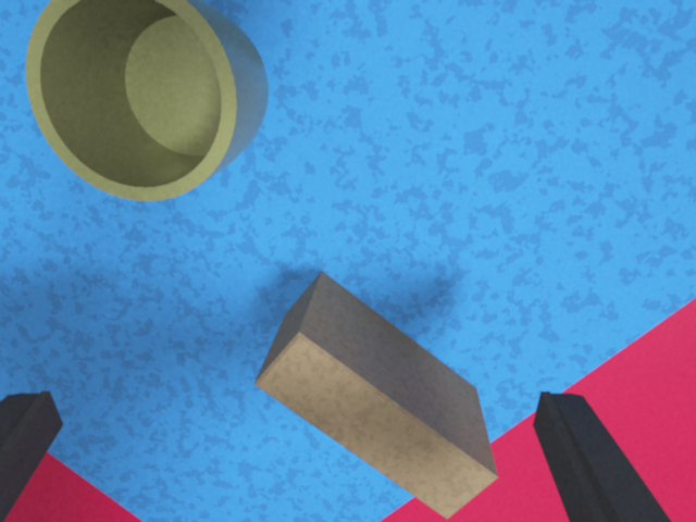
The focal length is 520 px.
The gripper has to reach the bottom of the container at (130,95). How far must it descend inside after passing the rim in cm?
3.4

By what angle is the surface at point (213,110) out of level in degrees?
0

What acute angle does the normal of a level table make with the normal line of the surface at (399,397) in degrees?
89

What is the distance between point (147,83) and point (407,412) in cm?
11.1

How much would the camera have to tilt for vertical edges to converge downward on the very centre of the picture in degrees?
21

